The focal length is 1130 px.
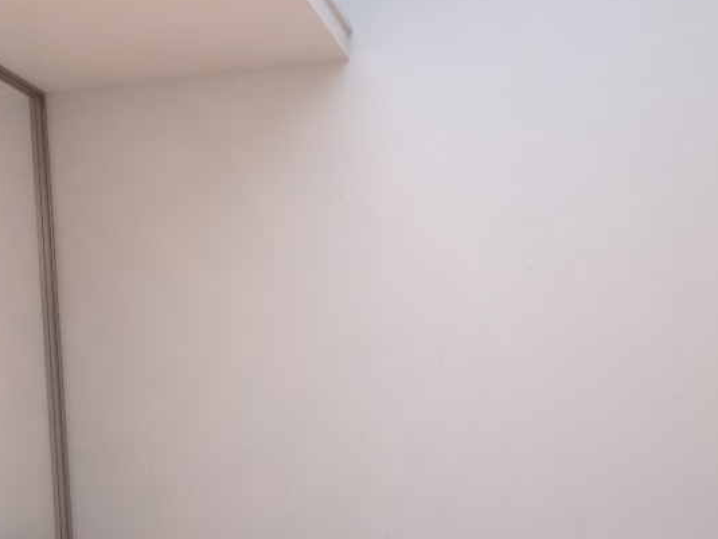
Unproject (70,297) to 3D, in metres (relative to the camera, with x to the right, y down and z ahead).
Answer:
(-1.00, 0.11, 4.47)

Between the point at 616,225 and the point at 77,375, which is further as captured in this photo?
the point at 77,375

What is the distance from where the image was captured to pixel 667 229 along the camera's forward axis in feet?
13.2

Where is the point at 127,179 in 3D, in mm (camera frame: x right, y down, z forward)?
(-819, -320, 4497)

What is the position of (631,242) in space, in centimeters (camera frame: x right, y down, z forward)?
(97, -11, 406)

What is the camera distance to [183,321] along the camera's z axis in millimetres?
4371

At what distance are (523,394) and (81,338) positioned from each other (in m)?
1.61

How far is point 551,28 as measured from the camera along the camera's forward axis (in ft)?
13.9

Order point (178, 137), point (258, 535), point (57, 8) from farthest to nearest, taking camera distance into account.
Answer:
1. point (178, 137)
2. point (258, 535)
3. point (57, 8)

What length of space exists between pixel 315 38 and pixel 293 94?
0.31m

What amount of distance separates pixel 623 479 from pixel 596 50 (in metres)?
1.59

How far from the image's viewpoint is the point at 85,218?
4508mm

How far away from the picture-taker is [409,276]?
4.22 meters

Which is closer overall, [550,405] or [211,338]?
[550,405]

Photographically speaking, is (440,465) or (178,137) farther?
(178,137)

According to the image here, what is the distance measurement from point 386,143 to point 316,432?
3.55ft

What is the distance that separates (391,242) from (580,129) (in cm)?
80

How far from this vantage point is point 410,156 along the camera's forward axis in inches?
169

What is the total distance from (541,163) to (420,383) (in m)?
0.91

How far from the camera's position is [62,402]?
441 centimetres

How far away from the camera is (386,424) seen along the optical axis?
13.6ft

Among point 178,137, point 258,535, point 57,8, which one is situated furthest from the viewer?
point 178,137

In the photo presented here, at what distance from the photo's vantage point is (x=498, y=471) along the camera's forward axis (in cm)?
404
